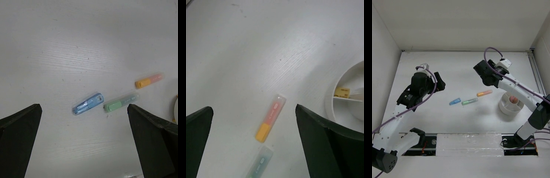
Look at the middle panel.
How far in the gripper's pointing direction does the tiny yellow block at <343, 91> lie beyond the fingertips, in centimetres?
8.8 cm ahead.
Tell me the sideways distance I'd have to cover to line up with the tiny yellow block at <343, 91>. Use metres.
0.161 m to the right, more or less.
